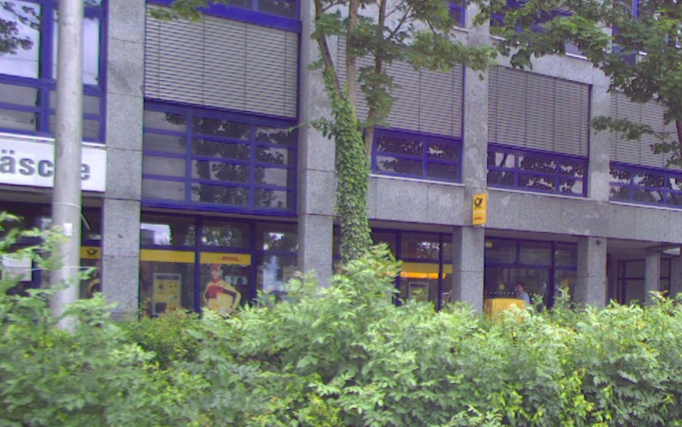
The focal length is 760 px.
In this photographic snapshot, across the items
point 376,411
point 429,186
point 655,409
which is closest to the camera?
point 376,411

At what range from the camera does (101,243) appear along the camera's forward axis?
47.1 feet

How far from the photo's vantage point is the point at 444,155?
1737 centimetres

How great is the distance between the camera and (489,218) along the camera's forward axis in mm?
17511

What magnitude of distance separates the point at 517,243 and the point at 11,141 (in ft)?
42.1

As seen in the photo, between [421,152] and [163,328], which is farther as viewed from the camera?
[421,152]

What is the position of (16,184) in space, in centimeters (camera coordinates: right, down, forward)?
(-538, -42, 1394)

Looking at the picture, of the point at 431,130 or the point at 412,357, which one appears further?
the point at 431,130

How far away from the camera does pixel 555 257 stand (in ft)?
70.6

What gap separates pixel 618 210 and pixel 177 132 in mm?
10945

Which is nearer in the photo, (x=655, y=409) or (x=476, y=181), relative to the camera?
(x=655, y=409)

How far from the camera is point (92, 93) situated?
48.2 ft

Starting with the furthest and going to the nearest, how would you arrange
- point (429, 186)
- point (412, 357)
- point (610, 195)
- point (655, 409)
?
point (610, 195)
point (429, 186)
point (655, 409)
point (412, 357)

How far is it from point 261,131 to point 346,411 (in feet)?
37.5

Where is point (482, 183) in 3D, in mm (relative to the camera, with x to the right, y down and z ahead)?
(3282, -665, 17427)

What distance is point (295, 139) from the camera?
16511 mm

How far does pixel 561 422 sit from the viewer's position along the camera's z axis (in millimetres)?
5826

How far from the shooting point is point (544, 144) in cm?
1835

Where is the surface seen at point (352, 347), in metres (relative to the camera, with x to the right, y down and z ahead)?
(0.10, 1.01, 5.95)

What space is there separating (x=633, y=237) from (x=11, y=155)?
15881mm

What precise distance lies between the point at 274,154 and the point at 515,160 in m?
5.78

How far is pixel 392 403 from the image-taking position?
5478 mm

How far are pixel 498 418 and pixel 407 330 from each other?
1020 millimetres
